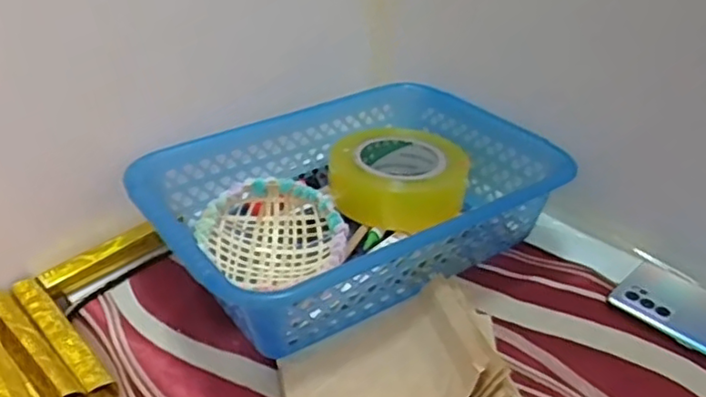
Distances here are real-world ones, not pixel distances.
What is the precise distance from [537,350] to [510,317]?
0.129 ft

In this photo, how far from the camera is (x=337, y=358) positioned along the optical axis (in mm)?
470

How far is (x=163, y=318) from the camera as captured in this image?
51.2 centimetres

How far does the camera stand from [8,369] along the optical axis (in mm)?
430

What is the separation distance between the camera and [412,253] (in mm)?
482

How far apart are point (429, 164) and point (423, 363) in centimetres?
24.9

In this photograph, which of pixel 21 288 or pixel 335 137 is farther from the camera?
pixel 335 137

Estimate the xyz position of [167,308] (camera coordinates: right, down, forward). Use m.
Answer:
(-0.148, 0.087, 0.521)

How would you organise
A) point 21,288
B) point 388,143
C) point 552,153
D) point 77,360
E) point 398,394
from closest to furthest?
1. point 398,394
2. point 77,360
3. point 21,288
4. point 552,153
5. point 388,143

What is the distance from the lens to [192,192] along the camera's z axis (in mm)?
586

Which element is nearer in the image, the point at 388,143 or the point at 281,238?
the point at 281,238

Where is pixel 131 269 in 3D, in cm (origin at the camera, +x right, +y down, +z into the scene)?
(-18.5, 5.9, 54.6)

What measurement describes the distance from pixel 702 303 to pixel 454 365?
0.795 feet

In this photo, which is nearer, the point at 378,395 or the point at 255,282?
the point at 378,395

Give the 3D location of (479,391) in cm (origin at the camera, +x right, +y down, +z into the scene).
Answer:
(7.3, 11.0, 37.4)

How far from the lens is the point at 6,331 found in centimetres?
47.2

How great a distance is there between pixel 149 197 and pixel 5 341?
14.3 centimetres

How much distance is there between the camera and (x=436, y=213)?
0.592 m

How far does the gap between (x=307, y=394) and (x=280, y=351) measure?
45mm

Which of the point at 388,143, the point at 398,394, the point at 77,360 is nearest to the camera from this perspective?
the point at 398,394

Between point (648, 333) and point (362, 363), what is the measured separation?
221 mm

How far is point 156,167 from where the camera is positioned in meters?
0.543

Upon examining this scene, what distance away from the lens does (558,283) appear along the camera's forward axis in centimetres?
54.8
